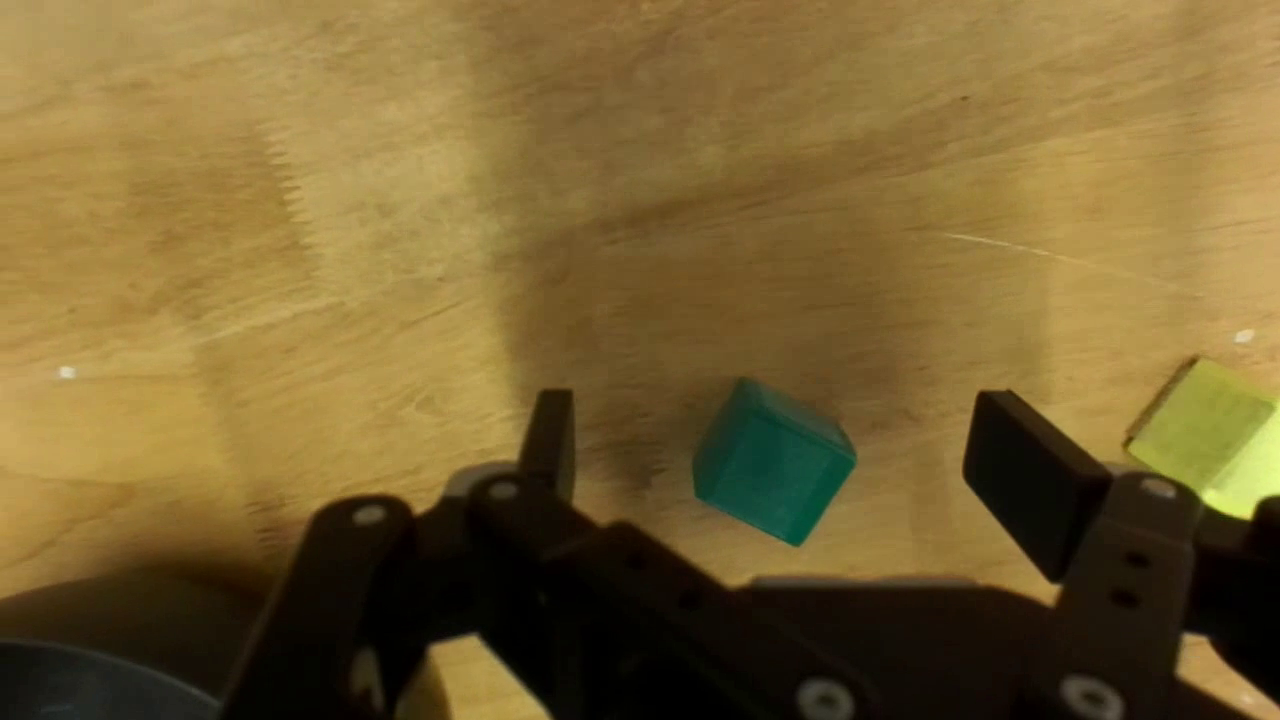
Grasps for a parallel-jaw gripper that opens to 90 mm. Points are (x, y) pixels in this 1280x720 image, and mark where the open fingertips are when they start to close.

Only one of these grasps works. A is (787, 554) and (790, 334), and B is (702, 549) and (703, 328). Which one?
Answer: A

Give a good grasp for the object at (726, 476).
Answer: [[683, 407], [845, 488]]

